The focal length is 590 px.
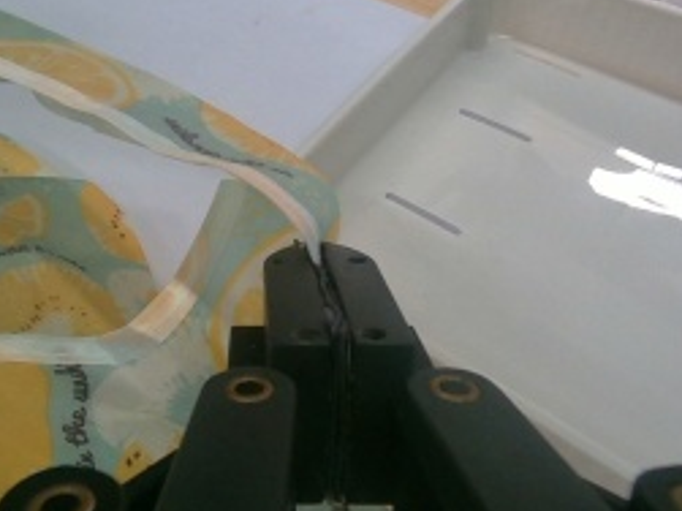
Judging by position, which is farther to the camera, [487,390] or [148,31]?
[148,31]

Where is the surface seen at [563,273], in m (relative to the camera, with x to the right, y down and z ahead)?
(0.085, 0.007, 0.241)

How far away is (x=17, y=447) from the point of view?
0.163 metres

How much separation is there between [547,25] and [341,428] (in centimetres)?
27.9

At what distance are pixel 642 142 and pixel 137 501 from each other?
0.917 feet

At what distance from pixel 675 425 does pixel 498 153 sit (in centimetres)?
12.7

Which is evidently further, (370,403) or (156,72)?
(156,72)

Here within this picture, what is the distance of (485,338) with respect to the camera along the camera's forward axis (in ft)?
0.738

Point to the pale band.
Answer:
(93, 107)

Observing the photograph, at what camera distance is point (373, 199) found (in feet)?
0.844

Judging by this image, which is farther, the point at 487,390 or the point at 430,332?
the point at 430,332

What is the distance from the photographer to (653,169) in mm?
271

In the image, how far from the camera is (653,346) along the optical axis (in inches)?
8.90

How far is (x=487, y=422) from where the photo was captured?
68 mm

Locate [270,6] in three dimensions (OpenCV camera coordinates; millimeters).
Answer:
(-41, -143, 337)

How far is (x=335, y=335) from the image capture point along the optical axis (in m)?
0.085

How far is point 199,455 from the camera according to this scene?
59 millimetres

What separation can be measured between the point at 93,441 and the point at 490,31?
0.267 metres
